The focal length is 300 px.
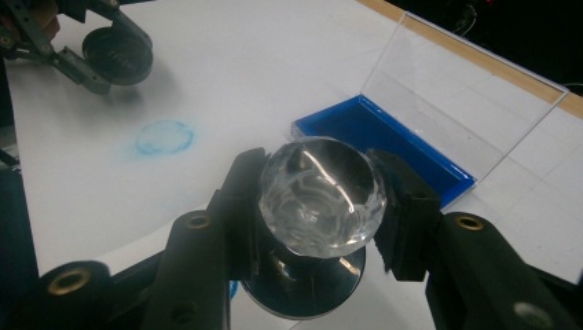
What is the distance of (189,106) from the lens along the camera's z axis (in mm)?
296

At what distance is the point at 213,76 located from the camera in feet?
1.093

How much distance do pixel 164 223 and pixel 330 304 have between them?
6.10 inches

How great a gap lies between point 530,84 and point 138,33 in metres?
0.321

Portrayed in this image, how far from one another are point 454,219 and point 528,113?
20.1cm

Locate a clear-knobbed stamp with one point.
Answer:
(321,197)

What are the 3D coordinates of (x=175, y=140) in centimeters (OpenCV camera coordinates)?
(-10.2, -2.1, 26.3)

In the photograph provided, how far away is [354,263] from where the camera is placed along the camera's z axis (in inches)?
3.82

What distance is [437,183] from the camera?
0.232m

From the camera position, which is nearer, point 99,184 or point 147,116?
point 99,184

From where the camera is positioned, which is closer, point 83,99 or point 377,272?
point 377,272

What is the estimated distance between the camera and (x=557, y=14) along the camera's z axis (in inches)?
53.28

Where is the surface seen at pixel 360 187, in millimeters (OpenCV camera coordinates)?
(19, 6, 81)

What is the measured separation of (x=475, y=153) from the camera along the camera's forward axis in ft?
0.854

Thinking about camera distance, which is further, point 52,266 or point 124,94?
point 124,94

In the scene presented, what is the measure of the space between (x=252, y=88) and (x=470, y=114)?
209 millimetres

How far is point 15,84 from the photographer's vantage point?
300 millimetres

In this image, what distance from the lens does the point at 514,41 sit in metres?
1.554
